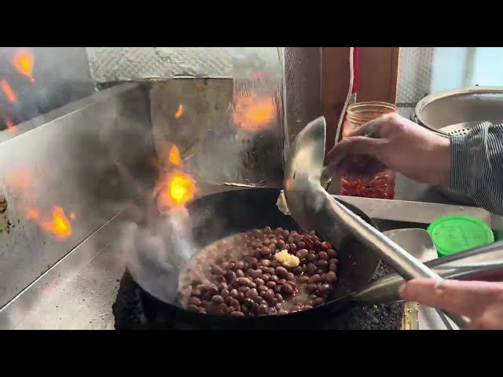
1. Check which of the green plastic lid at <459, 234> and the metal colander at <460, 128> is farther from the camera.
The metal colander, it's more distant.
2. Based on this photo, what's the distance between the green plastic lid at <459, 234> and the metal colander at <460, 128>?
roughly 25.1 centimeters
